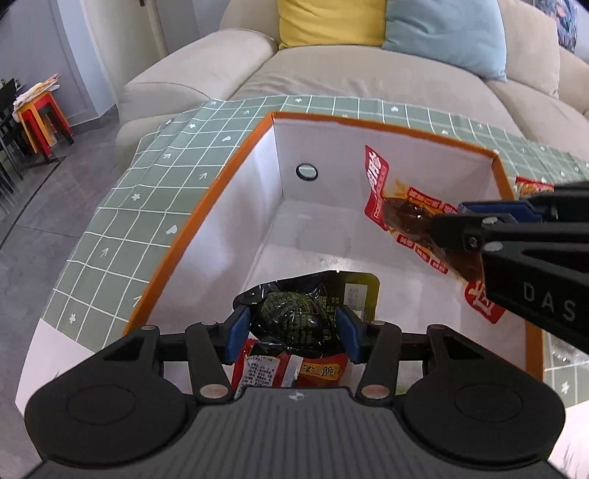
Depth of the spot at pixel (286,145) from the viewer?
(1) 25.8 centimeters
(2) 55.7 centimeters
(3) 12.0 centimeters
1
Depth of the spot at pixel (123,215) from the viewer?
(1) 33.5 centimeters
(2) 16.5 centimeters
1
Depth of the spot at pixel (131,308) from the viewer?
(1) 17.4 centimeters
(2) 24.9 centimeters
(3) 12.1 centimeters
2
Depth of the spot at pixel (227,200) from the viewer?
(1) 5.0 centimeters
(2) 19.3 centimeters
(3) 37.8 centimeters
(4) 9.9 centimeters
2
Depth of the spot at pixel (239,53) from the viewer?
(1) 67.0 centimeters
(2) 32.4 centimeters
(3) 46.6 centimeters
1
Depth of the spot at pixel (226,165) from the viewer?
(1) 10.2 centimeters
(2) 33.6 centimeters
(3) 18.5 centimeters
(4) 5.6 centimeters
3
